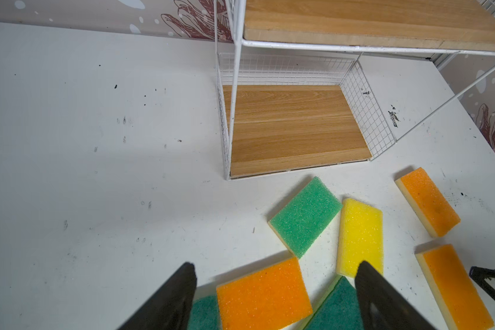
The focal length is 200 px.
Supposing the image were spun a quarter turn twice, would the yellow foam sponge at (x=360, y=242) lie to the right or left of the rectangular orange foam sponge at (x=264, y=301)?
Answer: Left
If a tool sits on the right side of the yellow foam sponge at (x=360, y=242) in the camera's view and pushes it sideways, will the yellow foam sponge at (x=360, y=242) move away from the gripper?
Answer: No
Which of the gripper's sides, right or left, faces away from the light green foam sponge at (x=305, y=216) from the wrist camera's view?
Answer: Left
